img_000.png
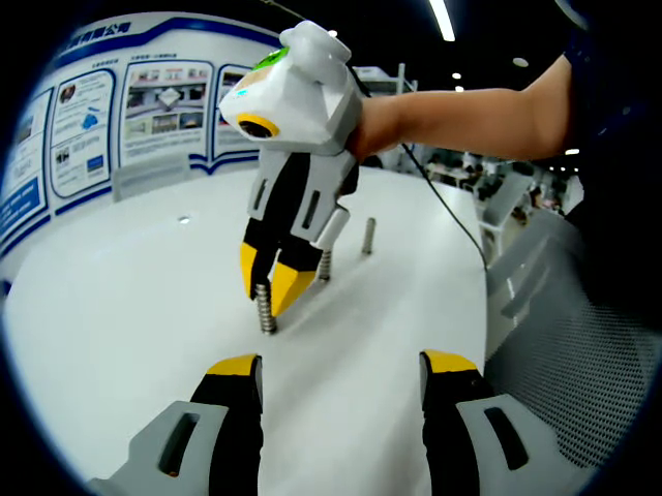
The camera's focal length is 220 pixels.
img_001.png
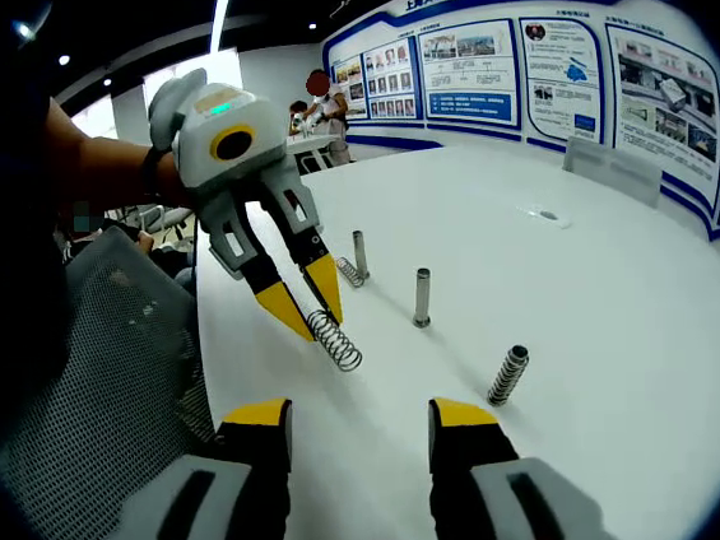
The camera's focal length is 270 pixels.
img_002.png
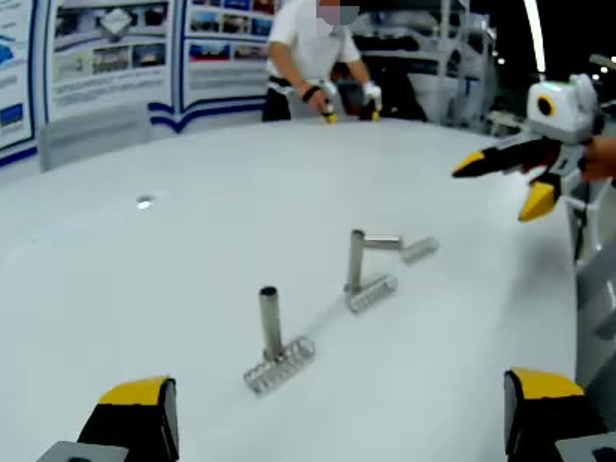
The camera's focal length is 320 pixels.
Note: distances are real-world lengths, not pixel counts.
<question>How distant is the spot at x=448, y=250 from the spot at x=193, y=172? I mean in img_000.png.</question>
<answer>~229.0 cm</answer>
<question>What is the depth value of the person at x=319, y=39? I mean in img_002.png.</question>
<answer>~132.4 cm</answer>
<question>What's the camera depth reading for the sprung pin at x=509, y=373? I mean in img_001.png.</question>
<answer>~14.5 cm</answer>
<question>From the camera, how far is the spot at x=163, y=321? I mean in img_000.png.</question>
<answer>~17.1 cm</answer>
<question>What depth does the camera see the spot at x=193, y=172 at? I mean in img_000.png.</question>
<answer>~175.7 cm</answer>
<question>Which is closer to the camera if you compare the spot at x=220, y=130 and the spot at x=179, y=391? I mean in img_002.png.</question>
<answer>The spot at x=179, y=391</answer>
